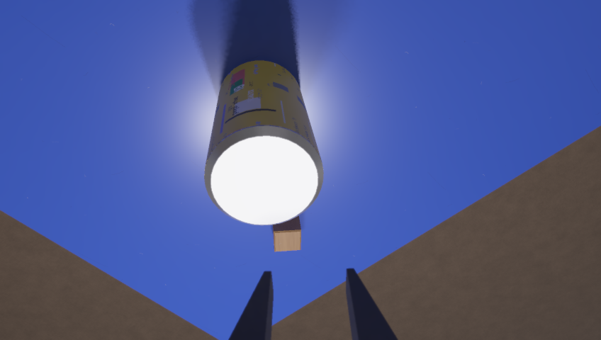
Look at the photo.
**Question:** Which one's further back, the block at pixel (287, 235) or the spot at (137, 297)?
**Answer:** spot at (137, 297)

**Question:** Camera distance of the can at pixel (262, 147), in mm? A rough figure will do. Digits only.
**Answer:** 201

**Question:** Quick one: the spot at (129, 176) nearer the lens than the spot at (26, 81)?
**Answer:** No

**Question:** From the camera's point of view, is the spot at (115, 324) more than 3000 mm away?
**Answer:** No

